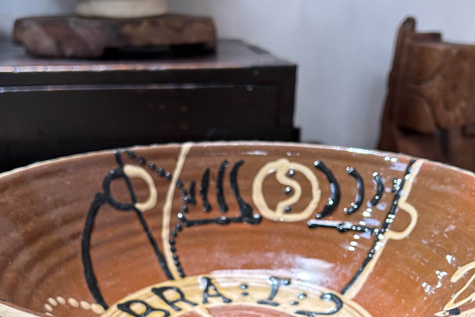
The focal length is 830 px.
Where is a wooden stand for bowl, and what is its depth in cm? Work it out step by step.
Position in the image: (113, 35)
Edges: (13, 35), (215, 33)
Span in pixels = √((215 − 13)² + (35 − 33)²) = 202 px
True span ≈ 21.0 cm
Distance = focal length × true span / span in pixels = 830 × 21.0 / 202 = 86.3 cm
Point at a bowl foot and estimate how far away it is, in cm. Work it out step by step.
Position in the image: (121, 6)
Edges: (77, 6), (166, 6)
Span in pixels = 166 − 77 = 89 px
True span ≈ 9.5 cm
Distance = focal length × true span / span in pixels = 830 × 9.5 / 89 = 88.6 cm
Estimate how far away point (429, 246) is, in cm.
53.3
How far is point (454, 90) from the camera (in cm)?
104.6
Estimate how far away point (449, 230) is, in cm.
52.4
